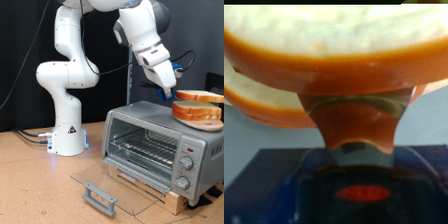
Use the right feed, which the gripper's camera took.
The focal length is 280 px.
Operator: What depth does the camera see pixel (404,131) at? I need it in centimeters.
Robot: 17.0 cm, roughly.
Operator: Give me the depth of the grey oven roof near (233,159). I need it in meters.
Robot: The grey oven roof near (233,159) sits about 0.160 m away.
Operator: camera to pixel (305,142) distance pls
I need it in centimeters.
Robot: Its depth is about 16.4 cm.
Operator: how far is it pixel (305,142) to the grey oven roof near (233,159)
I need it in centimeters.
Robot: Best guess: 4.1 cm.
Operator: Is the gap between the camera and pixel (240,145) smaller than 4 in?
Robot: no
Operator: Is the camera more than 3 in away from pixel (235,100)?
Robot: yes
